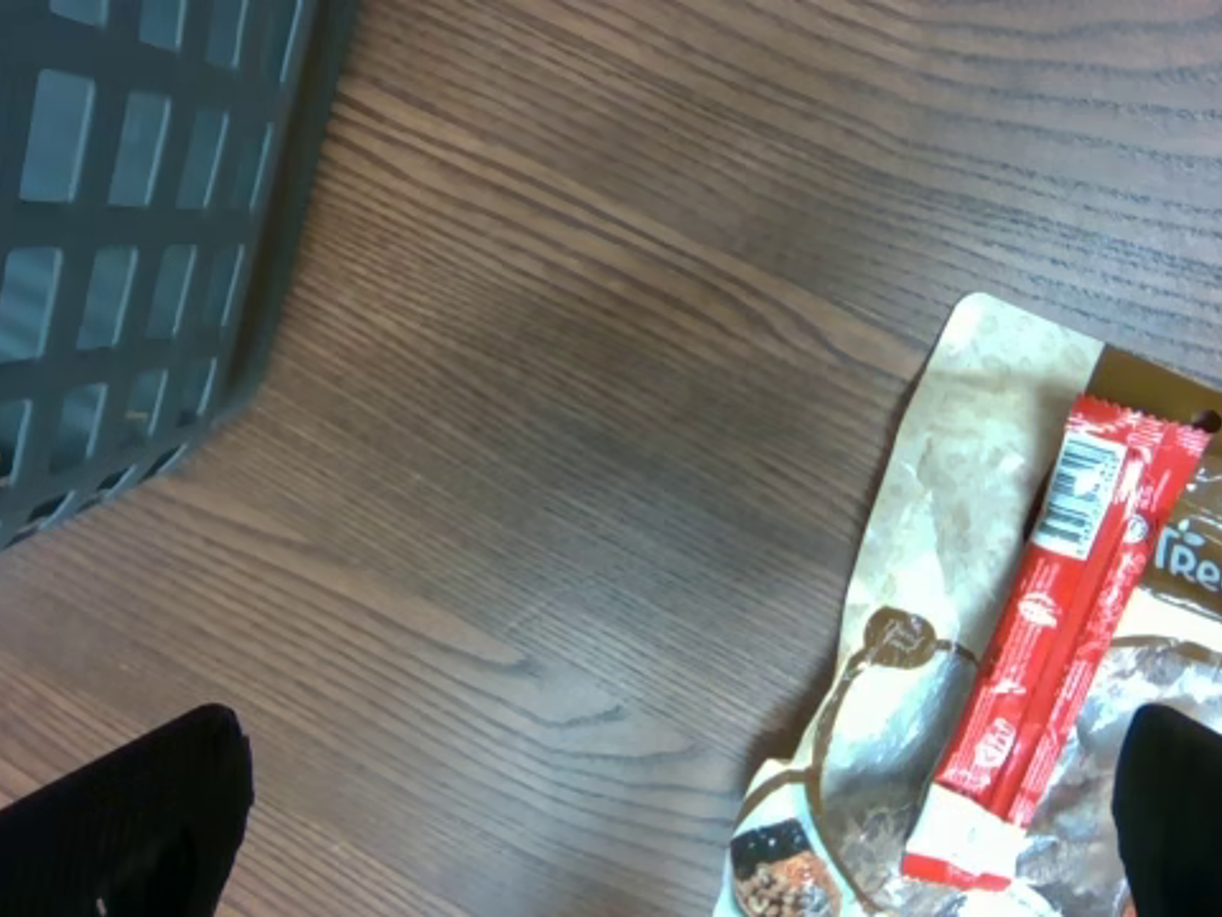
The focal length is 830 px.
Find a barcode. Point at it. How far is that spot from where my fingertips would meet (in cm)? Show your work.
Where the fingertips would meet: at (657, 754), depth ≈ 9.5 cm
Barcode: at (1090, 457), depth ≈ 22.0 cm
Ahead = object depth − fingertip depth = 22.0 − 9.5 = 12.5 cm
Right of the fingertips ≈ 11.4 cm
Down from the fingertips ≈ -3.5 cm
Straight-line distance = √(ahead² + right² + down²) = √(12.5² + 11.4² + (-3.5)²) = 17.3 cm
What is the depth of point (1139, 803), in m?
0.08
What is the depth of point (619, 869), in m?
0.32
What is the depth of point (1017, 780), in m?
0.24
